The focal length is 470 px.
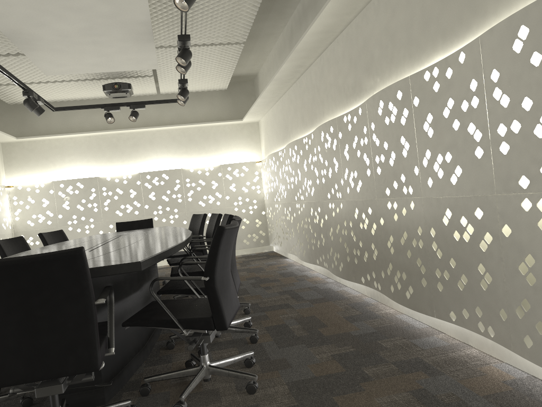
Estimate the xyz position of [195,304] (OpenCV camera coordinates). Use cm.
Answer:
(-36, 48, 222)

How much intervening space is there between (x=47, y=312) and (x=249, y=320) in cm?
165

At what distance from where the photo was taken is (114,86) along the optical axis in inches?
216

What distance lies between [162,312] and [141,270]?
1.10ft

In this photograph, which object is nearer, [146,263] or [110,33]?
[146,263]

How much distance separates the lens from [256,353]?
2.60 m

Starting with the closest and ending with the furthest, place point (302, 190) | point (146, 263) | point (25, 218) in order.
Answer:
1. point (146, 263)
2. point (302, 190)
3. point (25, 218)

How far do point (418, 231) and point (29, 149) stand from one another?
19.6 ft

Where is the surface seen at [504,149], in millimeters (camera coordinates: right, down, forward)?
(969, -225, 1947)

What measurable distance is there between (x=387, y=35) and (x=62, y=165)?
543 centimetres

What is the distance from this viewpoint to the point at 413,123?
8.24ft

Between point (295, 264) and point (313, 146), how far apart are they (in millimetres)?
1843

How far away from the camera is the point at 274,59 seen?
577 centimetres

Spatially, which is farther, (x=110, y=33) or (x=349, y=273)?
(x=349, y=273)

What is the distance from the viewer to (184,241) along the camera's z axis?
2726 mm

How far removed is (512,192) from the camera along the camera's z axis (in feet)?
6.05

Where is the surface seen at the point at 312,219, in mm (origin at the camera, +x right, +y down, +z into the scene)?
(407, 155, 4656)

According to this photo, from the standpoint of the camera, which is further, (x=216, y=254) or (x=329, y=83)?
(x=329, y=83)

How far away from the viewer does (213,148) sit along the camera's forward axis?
7.19m

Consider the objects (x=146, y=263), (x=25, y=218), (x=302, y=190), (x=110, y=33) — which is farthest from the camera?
(x=25, y=218)

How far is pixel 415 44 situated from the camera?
8.33 feet

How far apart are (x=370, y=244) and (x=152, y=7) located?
257 cm

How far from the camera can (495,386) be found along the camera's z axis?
6.14 ft
